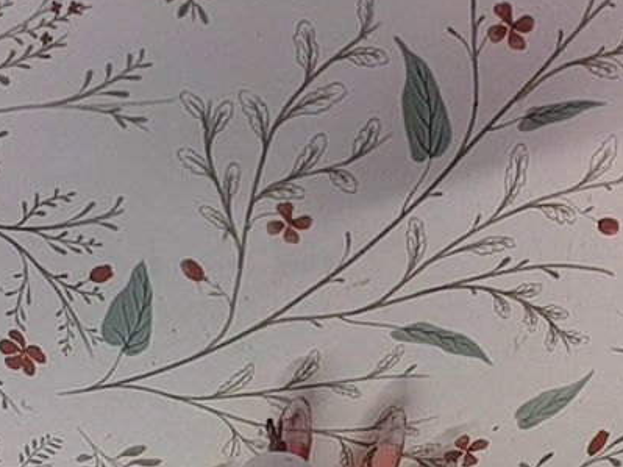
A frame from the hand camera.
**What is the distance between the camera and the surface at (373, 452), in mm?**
Roughly 156 mm

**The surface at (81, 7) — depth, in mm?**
Roughly 140 mm

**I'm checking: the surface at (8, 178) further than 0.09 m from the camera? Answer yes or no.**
Yes

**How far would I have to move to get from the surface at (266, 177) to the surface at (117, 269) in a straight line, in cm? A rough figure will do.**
Roughly 6 cm

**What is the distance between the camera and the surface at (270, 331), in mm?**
Roughly 164 mm

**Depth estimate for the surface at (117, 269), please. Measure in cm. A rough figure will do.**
Roughly 16 cm

